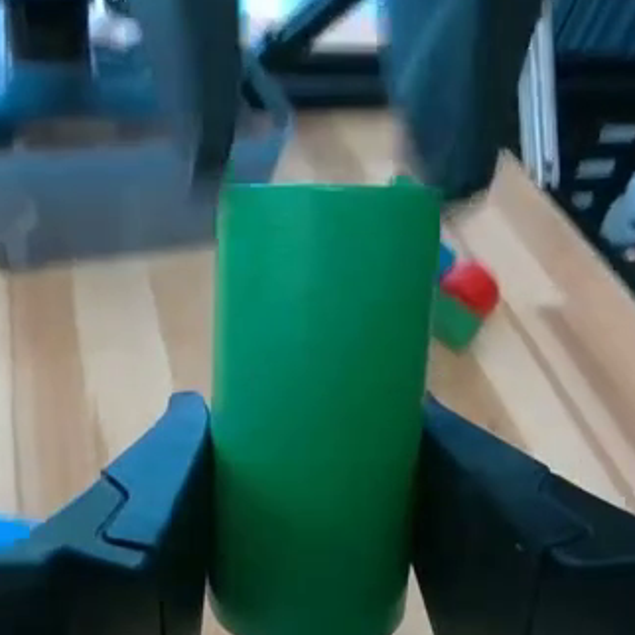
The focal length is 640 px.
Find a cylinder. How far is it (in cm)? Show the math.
Location: (324, 389)
Edge pixels: (209, 412), (420, 420)
Apparent span = √((420 - 209)² + (420 - 412)²) = 211 px
Actual span ≈ 2.8 cm
Depth = focal length · actual span / apparent span = 640 · 2.8 / 211 = 8.5 cm
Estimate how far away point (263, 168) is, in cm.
36.6
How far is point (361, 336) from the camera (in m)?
0.077
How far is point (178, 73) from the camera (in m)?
0.084
